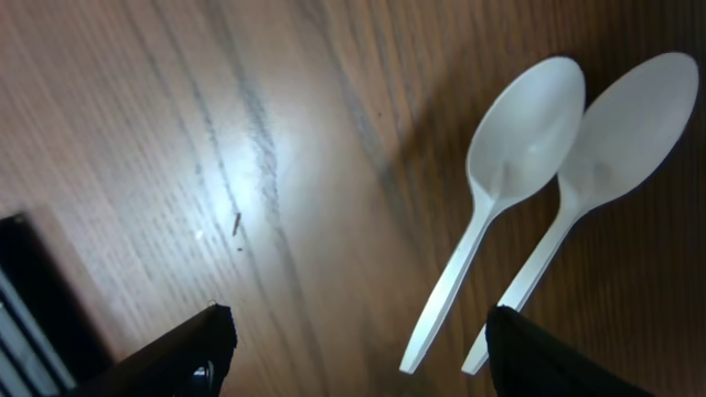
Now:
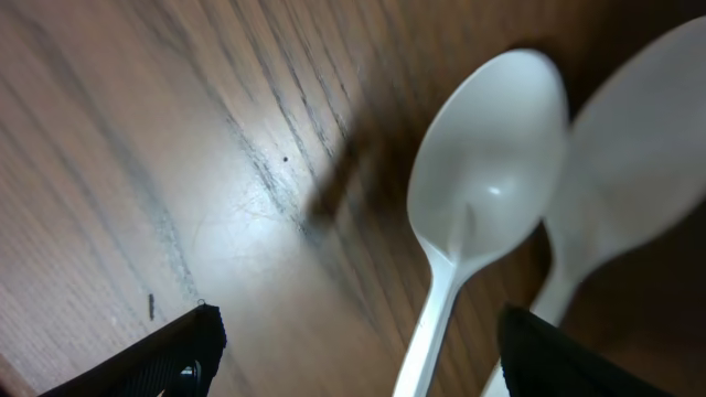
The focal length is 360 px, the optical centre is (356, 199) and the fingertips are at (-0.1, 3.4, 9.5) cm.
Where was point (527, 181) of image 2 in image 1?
[553, 145]
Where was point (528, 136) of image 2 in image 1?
[557, 116]
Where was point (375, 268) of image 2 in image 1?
[430, 205]
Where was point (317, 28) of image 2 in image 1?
[424, 29]
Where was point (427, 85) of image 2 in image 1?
[492, 74]
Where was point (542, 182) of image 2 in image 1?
[562, 148]
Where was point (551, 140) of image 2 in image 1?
[572, 119]
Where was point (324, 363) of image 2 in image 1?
[372, 282]
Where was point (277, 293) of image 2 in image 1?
[346, 221]
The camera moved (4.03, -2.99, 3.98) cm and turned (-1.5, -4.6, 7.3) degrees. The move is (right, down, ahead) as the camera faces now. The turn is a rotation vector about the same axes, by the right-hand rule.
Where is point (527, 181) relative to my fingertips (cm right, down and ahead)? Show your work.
Match in image 1: (553, 145)
Lens distortion: small
Without the rotation = (553, 145) rotated by (1.5, 4.6, -7.3) degrees = (584, 105)
Parallax in y = 105 - 181 = -76 px
Pixels from centre = 105 - 199 = -94 px
Depth = (focal length · move down - pixels from centre · move ahead) / parallax = (360 · (-2.99) - (-94) · 3.98) / (-76) = (-1076.4 - (-374.12)) / (-76) = -702.28 / (-76) = 9.2 cm
Right of the camera = (x - centre x) · depth / focal length = (527 - 356) · 9.2 / 360 = 4.4 cm
Down from the camera = (y - centre y) · depth / focal length = (181 - 199) · 9.2 / 360 = -0.5 cm
Offset = (right, down, depth) - fingertips = (4.4, -0.5, 9.2) - (-0.1, 3.4, 9.5) = (4.5, -3.9, -0.3) cm
Would closing now pinch that exact spot? no
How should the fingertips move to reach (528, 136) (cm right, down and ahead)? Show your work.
Match in image 1: (557, 116)
Lens distortion: small
Without the rotation = (557, 116) rotated by (1.5, 4.6, -7.3) degrees = (585, 73)
Parallax in y = 73 - 136 = -63 px
Pixels from centre = 73 - 199 = -126 px
Depth = (focal length · move down - pixels from centre · move ahead) / parallax = (360 · (-2.99) - (-126) · 3.98) / (-63) = (-1076.4 - (-501.48)) / (-63) = -574.92 / (-63) = 9.1 cm
Right of the camera = (x - centre x) · depth / focal length = (528 - 356) · 9.1 / 360 = 4.3 cm
Down from the camera = (y - centre y) · depth / focal length = (136 - 199) · 9.1 / 360 = -1.6 cm
Offset = (right, down, depth) - fingertips = (4.3, -1.6, 9.1) - (-0.1, 3.4, 9.5) = (4.4, -5.0, -0.4) cm
Would closing now pinch that exact spot? no
